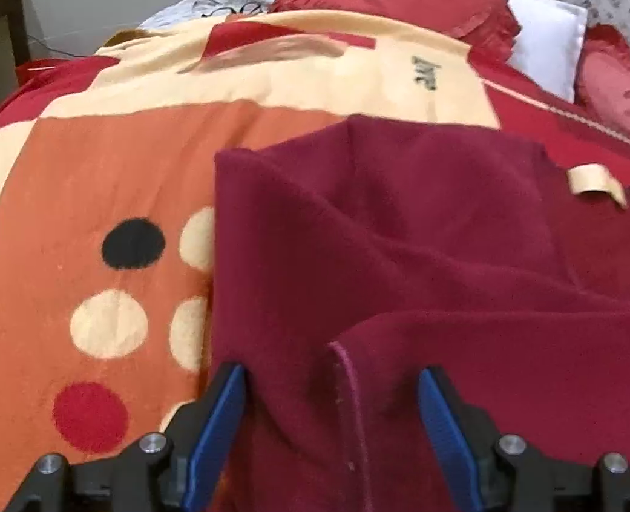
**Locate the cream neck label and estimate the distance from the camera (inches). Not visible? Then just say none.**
(595, 182), 6.7 inches

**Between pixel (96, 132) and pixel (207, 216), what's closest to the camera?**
It's pixel (207, 216).

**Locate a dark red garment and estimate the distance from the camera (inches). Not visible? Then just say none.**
(466, 274), 5.9 inches

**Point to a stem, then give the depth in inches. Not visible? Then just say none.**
none

